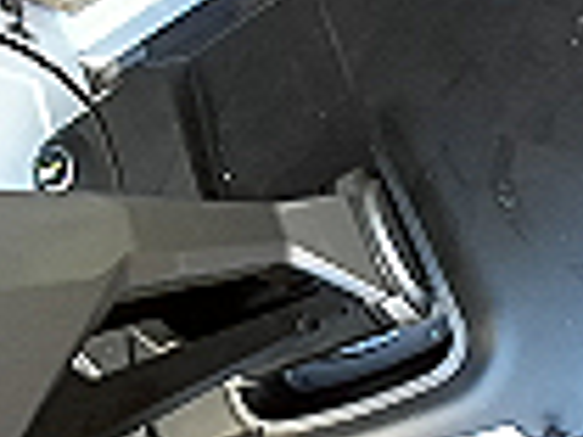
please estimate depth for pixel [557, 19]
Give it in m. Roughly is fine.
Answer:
0.37 metres.
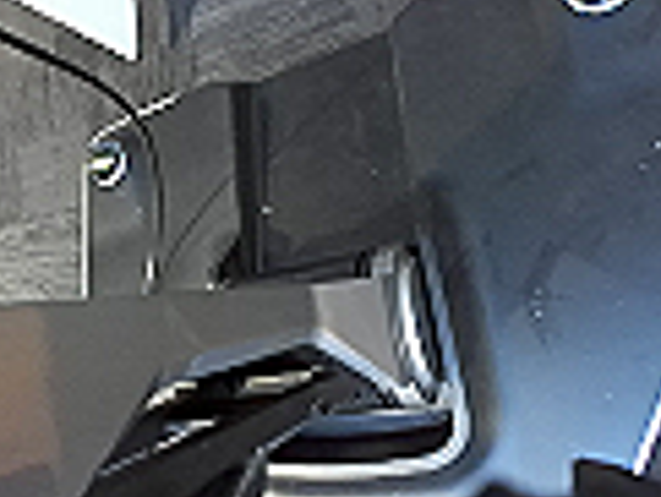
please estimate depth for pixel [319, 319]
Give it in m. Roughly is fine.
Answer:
0.26 metres.
